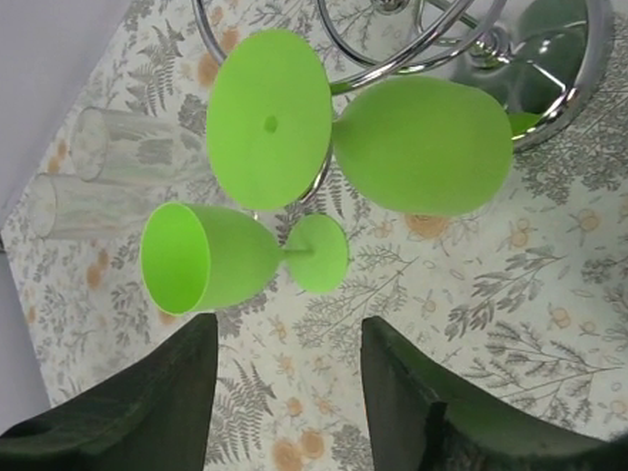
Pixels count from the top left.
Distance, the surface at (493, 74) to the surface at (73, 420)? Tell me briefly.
Estimated: 395 millimeters.
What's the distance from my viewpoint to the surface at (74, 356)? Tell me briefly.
833 millimeters.
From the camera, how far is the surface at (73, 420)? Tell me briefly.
78 millimeters.
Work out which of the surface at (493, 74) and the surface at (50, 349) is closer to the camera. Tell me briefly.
Looks like the surface at (493, 74).
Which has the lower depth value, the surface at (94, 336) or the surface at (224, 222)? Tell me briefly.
the surface at (224, 222)
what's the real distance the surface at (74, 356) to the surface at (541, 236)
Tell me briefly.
Around 708 millimeters, point to point.
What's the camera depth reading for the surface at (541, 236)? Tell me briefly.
Approximately 402 millimeters.
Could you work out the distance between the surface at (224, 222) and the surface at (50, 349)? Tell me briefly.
It comes to 640 millimeters.
